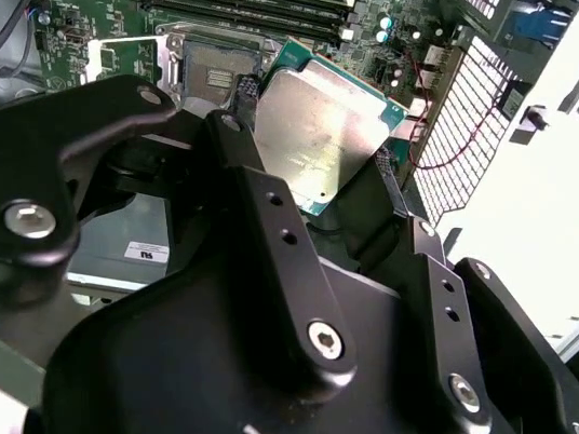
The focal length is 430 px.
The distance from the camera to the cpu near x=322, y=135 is 14.5 cm.
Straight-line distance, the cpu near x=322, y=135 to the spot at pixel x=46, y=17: 27.9 cm.
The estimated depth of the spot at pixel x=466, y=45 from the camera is 28.7 cm.
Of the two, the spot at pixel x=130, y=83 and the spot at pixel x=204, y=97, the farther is the spot at pixel x=204, y=97.
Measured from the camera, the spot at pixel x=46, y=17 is 30.9 cm away.
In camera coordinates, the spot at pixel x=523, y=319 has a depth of 11.3 cm.
